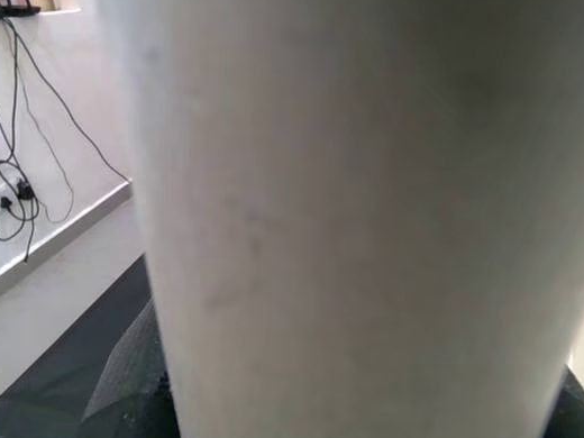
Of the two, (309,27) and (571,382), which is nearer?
(309,27)

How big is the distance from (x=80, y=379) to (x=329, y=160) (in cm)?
24.6

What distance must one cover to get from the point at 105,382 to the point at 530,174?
6.4cm

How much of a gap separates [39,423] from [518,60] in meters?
0.256

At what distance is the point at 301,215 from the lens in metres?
0.051

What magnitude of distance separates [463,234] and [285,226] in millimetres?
19

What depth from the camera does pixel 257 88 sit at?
0.046 metres

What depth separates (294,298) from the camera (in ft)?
0.179

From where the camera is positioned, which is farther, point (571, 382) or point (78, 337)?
point (78, 337)

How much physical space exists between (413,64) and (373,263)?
0.021m

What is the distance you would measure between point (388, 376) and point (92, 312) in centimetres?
27.5

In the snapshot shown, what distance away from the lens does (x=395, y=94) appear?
45 millimetres

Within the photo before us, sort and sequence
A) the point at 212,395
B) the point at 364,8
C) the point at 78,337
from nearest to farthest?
1. the point at 364,8
2. the point at 212,395
3. the point at 78,337

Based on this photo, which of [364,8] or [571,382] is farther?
[571,382]

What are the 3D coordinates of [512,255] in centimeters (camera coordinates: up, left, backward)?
(-0.4, -2.4, -5.2)

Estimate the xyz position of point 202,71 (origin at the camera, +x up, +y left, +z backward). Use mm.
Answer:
(16, 9, -47)

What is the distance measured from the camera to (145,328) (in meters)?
0.073

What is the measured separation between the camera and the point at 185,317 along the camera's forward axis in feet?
0.201

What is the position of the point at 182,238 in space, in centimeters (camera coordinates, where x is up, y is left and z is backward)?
(-0.2, 1.4, -5.7)

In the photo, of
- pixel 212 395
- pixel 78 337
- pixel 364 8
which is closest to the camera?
pixel 364 8

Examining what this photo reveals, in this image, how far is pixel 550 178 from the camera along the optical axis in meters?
0.049

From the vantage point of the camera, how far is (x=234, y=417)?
63mm

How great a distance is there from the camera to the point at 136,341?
0.235 ft
